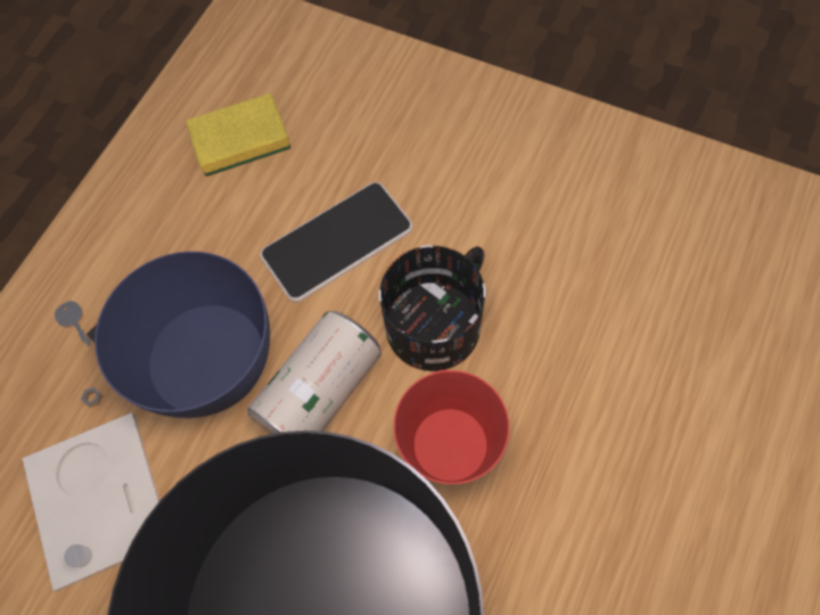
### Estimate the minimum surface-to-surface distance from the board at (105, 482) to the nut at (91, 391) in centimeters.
2.4

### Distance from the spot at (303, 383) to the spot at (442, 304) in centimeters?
17.1

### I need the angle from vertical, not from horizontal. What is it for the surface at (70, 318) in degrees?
89

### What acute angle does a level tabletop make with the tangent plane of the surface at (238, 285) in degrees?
78

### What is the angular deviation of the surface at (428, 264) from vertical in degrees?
0

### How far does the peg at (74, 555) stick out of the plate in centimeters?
1.5

